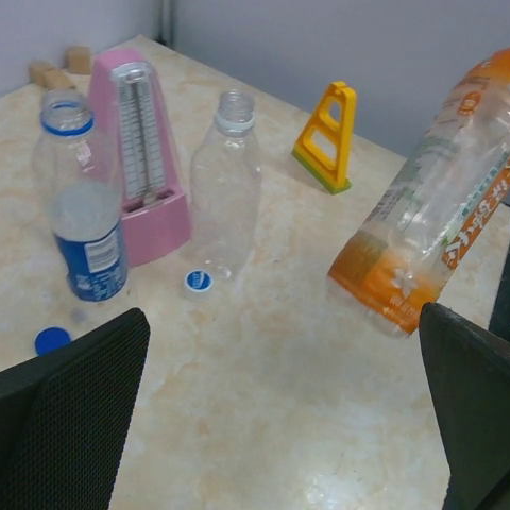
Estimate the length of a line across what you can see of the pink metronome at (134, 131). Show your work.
Actual size ≈ 20.8 cm
Edge pixels: (114, 50), (164, 254)
Size in pixels = √((164 - 114)² + (254 - 50)²) = 210 px
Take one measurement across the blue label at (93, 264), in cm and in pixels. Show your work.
Actual size ≈ 4.5 cm
Edge pixels: (68, 270), (127, 257)
Size in pixels = √((127 - 68)² + (270 - 257)²) = 60 px
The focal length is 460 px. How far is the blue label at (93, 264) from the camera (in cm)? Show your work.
Depth = focal length · actual size / size in pixels = 460 · 4.5 / 60 = 34.5 cm
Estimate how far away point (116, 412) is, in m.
0.117
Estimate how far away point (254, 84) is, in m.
0.843
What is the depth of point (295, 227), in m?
0.574
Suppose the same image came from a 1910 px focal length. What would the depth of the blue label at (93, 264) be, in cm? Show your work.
Depth = focal length · actual size / size in pixels = 1910 · 4.5 / 60 = 143.2 cm
